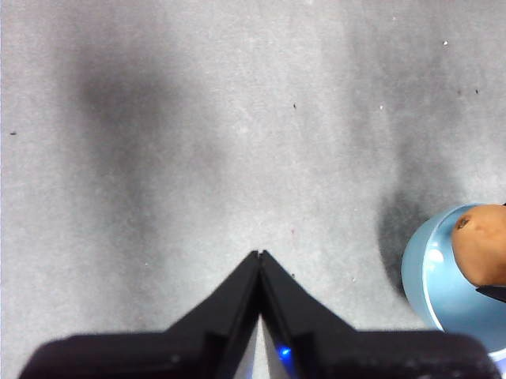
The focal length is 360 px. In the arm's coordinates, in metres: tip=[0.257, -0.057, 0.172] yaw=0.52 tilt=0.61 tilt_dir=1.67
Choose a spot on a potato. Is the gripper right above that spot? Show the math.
Potato: at (482, 245)
Where the gripper would land: (202, 267)
Error right in the picture: about 0.192 m
Error up in the picture: about 0.015 m
Picture right, in the arm's axes = (cos(yaw), sin(yaw)) = (cos(0.52), sin(0.52)) = (0.868, 0.497)
Picture up, in the arm's axes = (-sin(yaw), cos(yaw)) = (-0.497, 0.868)
Move = error right * picture right + error up * picture up = 0.192 * (0.868, 0.497) + 0.015 * (-0.497, 0.868) = (0.159, 0.108) m
Goal = tip + move = (0.257, -0.057) + (0.159, 0.108) = (0.416, 0.051) m
Length of the move = sqrt(0.159^2 + 0.108^2) = 0.192 m
Lined up (within 0.02 m)? 0.192 >= 0.02, so no
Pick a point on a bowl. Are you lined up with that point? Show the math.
Bowl: at (435, 279)
Where the gripper would land: (202, 267)
Error right in the picture: about 0.217 m
Error up in the picture: about -0.014 m
Picture right, in the arm's axes = (cos(yaw), sin(yaw)) = (cos(0.52), sin(0.52)) = (0.868, 0.497)
Picture up, in the arm's axes = (-sin(yaw), cos(yaw)) = (-0.497, 0.868)
Move = error right * picture right + error up * picture up = 0.217 * (0.868, 0.497) + (-0.014) * (-0.497, 0.868) = (0.195, 0.096) m
Goal = tip + move = (0.257, -0.057) + (0.195, 0.096) = (0.452, 0.039) m
Length of the move = sqrt(0.195^2 + 0.096^2) = 0.217 m
Lined up (within 0.02 m)? 0.217 >= 0.02, so no
